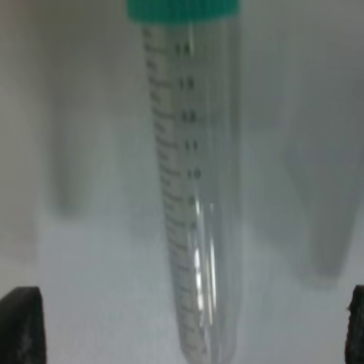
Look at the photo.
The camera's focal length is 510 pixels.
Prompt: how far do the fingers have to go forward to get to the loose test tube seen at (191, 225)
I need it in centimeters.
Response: 1.8

